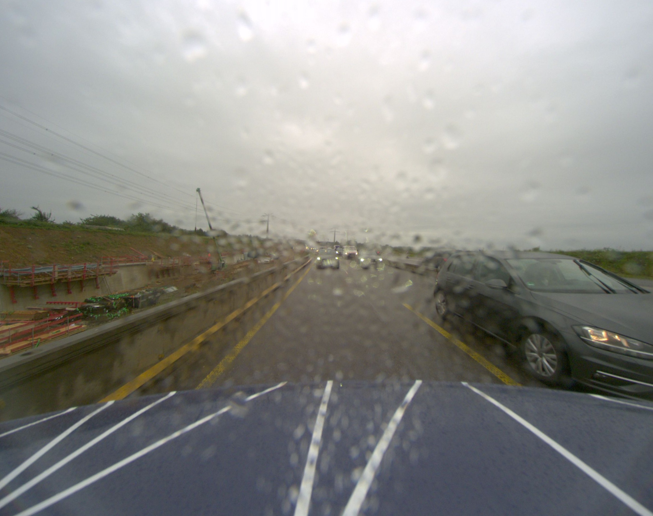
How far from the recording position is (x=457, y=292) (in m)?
4.78

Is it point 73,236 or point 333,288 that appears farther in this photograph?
point 73,236

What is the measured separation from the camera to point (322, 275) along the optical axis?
15.5 m

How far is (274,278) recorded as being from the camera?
957 cm

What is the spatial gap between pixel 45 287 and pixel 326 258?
112 feet

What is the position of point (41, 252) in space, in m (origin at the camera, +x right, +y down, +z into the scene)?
(-37.27, -0.72, 35.13)

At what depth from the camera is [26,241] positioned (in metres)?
35.8

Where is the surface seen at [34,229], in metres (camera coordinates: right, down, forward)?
(-42.30, -4.12, 38.81)

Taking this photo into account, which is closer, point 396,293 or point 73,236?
point 396,293

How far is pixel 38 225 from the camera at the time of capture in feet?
134

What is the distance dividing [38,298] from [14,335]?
739 inches

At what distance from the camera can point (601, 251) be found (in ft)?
69.7

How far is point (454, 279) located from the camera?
5862mm

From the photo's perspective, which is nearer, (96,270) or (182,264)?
(96,270)

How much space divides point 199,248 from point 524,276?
3272 inches

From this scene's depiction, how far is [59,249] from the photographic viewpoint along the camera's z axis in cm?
3800

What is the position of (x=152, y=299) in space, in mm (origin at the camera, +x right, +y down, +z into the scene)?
(-18873, 4482, 29105)

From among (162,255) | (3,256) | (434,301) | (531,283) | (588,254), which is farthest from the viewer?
(162,255)

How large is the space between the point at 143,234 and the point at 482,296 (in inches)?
2858

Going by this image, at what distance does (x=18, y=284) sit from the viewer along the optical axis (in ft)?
89.5

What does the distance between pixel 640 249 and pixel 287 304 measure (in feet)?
97.9

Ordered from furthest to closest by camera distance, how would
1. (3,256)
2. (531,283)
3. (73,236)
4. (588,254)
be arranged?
(73,236) > (3,256) > (588,254) > (531,283)

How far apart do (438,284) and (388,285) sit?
19.0 feet
